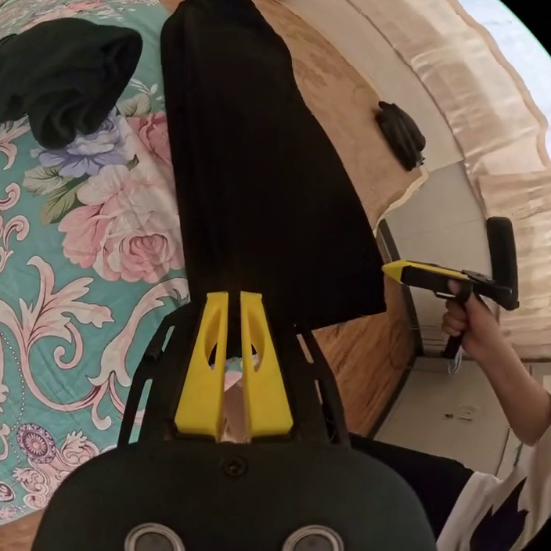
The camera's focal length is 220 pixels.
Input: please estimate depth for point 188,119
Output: 31.3 cm
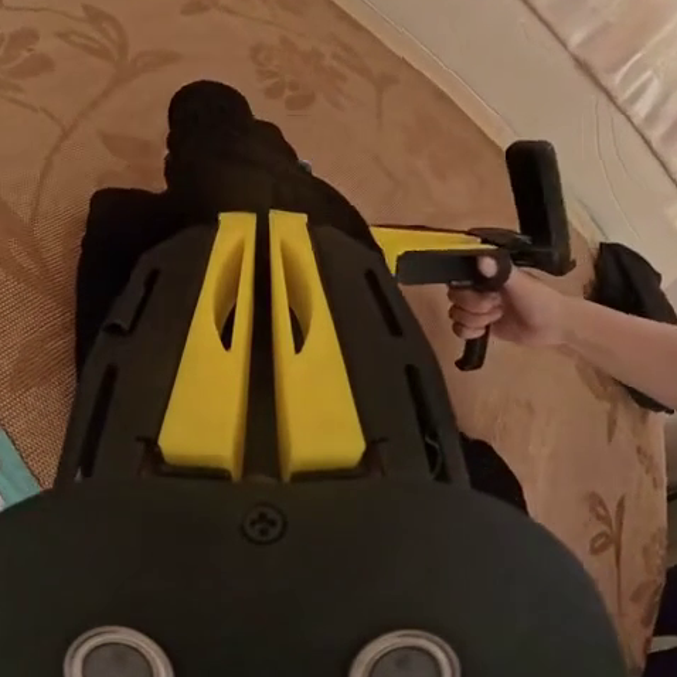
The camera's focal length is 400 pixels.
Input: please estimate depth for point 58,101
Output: 31.3 cm
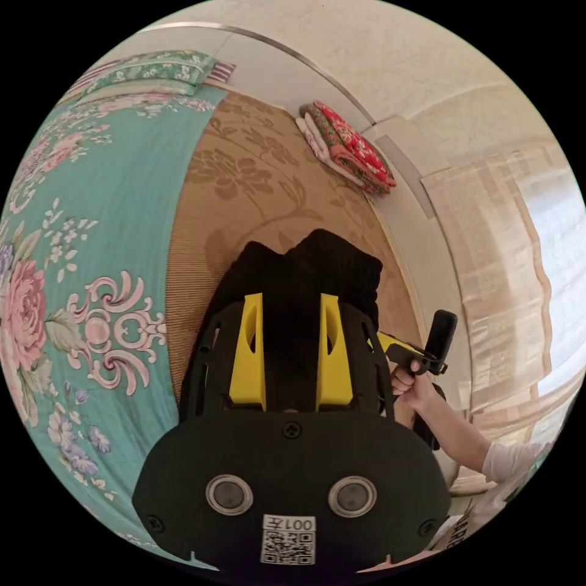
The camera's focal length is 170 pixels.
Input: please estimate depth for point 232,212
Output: 30.9 cm
